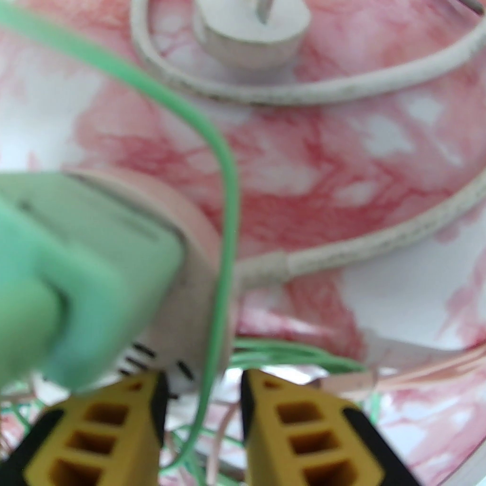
<question>To keep a tool well away from the green-cabled plug at <44, 272>, on which side of the white plug at <247, 34> should it wait, left or right in the image?</question>
<answer>Right</answer>
<question>When rendering a z-buffer whose values increase with distance from the camera, which has the larger value, the green-cabled plug at <44, 272> or the white plug at <247, 34>?</question>
<answer>The white plug</answer>
<question>If this photo were printed on clear film and viewed from the back, would the green-cabled plug at <44, 272> be on the left or right of the white plug at <247, 34>?</question>
<answer>Right</answer>
<question>Moving at the same steady speed straight from the camera, which could the gripper reach first, the green-cabled plug at <44, 272> or the white plug at <247, 34>?</question>
<answer>The green-cabled plug</answer>
